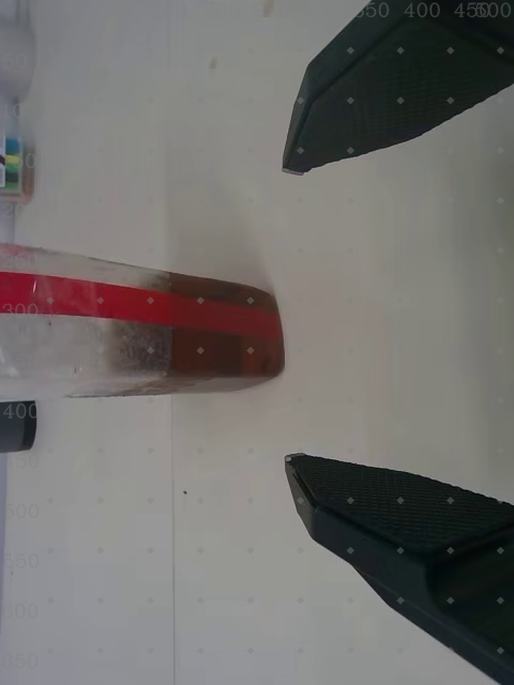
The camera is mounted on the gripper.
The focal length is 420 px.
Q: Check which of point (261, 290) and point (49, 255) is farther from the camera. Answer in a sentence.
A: Point (261, 290) is further.
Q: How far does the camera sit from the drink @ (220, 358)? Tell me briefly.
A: 16.6 cm from the camera.
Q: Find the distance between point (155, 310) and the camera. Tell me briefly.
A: Maybe 15.4 cm.
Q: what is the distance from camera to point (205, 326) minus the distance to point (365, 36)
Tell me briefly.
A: About 10.1 cm further away.
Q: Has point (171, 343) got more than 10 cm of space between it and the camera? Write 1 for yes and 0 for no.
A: 1
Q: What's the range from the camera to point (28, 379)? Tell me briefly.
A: 12.9 cm.
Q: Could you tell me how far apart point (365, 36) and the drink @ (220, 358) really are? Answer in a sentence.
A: I'd say 12.0 cm.
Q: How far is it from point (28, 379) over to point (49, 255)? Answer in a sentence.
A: The distance is about 4.1 cm.
